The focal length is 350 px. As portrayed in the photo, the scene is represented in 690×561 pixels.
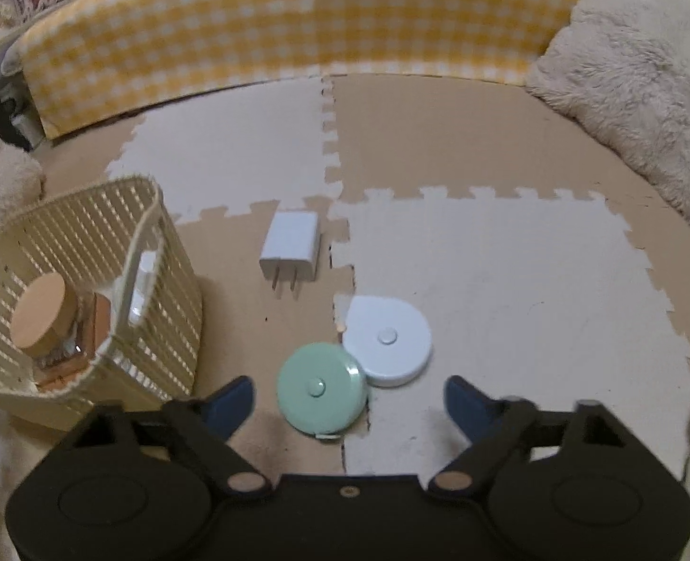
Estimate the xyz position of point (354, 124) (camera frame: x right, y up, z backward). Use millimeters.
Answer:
(10, 174, -368)

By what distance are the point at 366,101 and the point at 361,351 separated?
34.2cm

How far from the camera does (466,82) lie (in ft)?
1.475

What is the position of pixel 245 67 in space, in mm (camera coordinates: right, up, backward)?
(-147, 313, -435)

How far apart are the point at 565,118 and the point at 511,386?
422 millimetres

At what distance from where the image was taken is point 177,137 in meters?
0.386

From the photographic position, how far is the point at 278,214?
0.253 meters

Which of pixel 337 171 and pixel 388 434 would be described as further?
pixel 337 171

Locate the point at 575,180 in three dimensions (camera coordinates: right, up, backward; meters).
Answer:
(0.247, 0.110, -0.309)

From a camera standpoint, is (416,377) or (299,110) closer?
(416,377)

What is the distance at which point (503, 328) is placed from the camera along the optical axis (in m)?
0.215

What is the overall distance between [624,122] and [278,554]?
0.506 metres

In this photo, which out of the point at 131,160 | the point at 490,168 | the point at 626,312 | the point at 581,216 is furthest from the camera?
the point at 131,160

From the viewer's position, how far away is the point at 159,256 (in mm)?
155

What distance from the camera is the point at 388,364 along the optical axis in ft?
0.619

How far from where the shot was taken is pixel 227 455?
62 millimetres

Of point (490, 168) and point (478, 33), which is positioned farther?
point (478, 33)

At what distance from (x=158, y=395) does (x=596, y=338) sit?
0.278 m

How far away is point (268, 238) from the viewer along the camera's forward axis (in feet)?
0.781

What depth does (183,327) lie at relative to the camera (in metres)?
0.180

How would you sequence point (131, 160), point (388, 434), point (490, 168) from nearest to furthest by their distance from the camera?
point (388, 434) < point (490, 168) < point (131, 160)

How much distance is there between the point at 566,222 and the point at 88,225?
0.388m

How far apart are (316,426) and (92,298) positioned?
0.203 m
